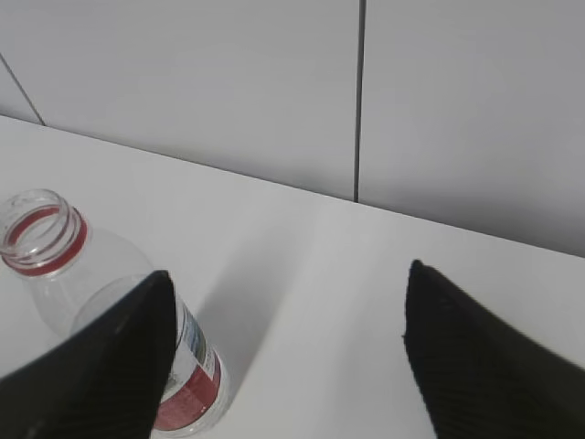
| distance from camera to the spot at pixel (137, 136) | 52.3 cm |
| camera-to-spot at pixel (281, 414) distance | 32.6 cm |
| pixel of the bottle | (63, 274) |
